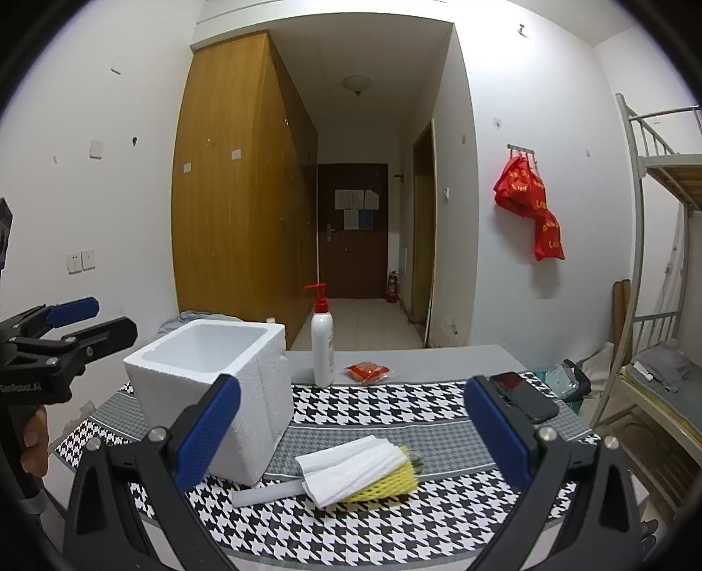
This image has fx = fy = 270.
How much farther off is point (404, 245) than point (296, 334)? 0.71 m
What depth would a depth sensor at the camera report for point (299, 187)? 2.47 m
Judging by depth only, is point (189, 414) nearer to the viewer than point (320, 388)? Reply YES or NO. YES
